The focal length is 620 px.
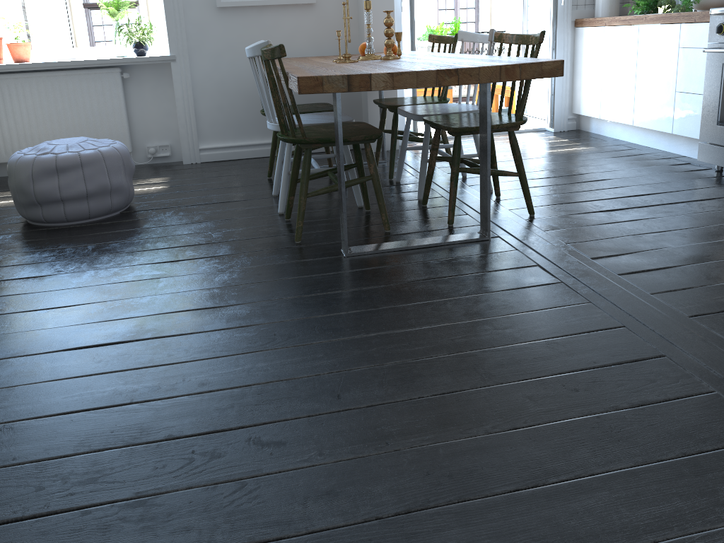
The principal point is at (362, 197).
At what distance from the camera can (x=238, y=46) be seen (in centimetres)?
440

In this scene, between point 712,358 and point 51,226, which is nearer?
point 712,358

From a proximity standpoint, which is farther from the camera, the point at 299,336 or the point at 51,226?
the point at 51,226

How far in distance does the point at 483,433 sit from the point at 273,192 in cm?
229

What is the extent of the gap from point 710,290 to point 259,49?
2.09m

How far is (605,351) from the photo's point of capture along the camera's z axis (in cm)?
166

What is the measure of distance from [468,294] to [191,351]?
35.1 inches

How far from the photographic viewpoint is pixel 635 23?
164 inches

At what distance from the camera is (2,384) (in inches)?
64.8

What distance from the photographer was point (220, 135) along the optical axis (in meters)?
4.52

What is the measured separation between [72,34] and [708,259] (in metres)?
4.37

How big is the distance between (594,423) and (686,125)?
3.01 meters

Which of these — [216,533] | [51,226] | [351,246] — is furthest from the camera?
[51,226]

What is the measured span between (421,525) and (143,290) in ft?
4.76

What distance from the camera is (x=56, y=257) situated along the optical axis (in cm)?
264

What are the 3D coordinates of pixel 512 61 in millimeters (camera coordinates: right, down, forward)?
(598, -541, 2476)

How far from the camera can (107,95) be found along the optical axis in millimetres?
4315

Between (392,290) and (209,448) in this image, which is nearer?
(209,448)

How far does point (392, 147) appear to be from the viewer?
12.1 feet

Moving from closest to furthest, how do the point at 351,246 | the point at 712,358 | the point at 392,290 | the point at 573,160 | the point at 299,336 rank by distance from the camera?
the point at 712,358
the point at 299,336
the point at 392,290
the point at 351,246
the point at 573,160

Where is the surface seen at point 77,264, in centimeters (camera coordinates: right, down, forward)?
(-116, 27, 254)

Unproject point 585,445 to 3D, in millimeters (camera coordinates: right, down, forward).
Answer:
(465, 516, 1297)

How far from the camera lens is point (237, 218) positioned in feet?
10.1
